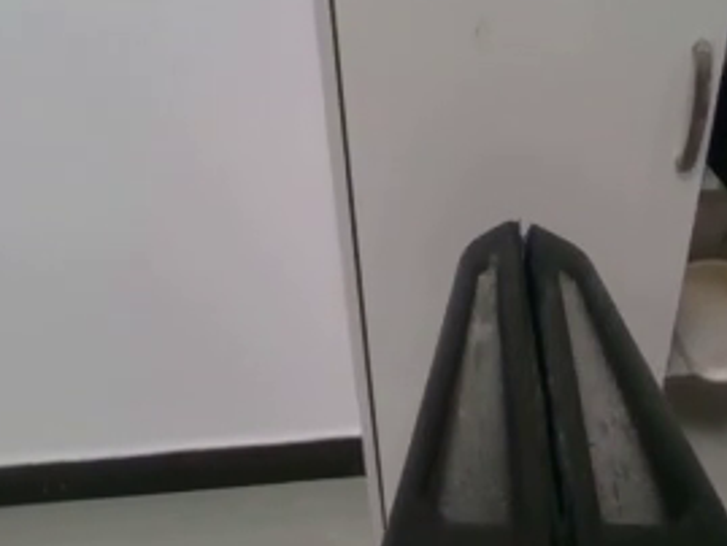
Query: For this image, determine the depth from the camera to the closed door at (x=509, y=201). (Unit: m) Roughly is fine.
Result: 0.53
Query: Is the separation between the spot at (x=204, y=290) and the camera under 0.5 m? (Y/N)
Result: N.
